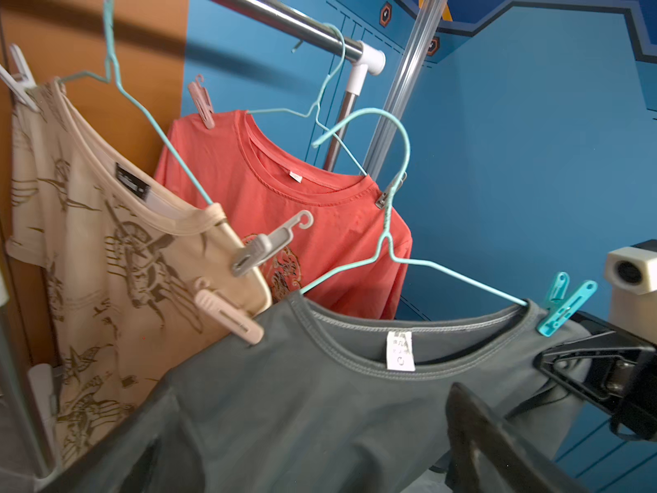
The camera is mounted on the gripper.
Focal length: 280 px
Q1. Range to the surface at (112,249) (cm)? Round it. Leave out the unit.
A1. 28

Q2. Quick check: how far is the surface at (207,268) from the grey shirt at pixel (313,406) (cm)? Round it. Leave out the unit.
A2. 13

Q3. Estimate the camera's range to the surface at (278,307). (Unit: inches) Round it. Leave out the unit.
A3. 8

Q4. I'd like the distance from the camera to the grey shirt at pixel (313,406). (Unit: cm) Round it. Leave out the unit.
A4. 23

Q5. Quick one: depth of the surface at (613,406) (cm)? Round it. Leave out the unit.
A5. 26

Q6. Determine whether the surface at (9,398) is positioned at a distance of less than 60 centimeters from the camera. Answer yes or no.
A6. yes

